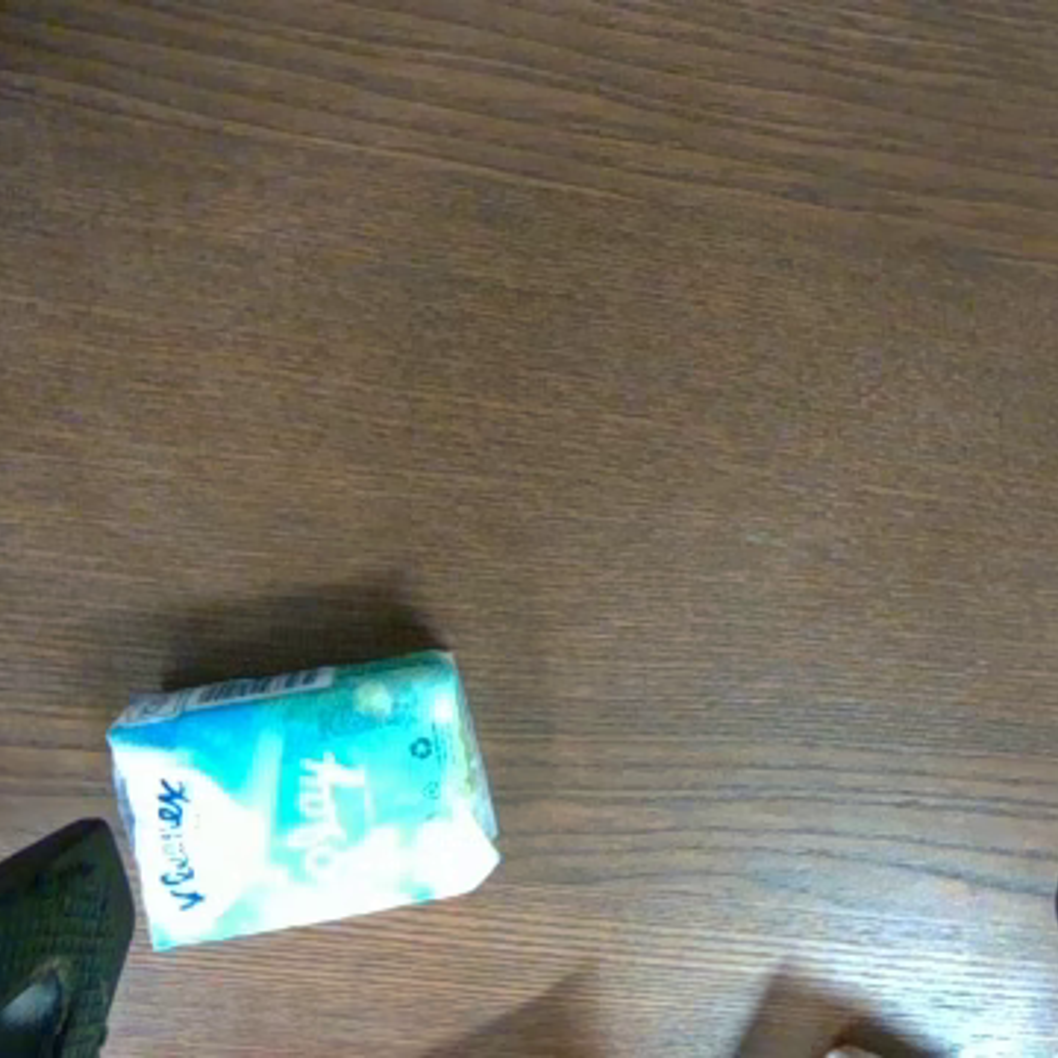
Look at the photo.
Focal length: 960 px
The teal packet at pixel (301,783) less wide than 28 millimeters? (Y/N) N
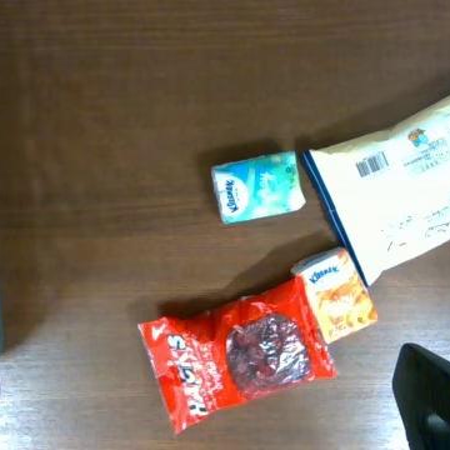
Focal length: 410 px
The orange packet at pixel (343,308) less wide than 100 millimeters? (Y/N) Y
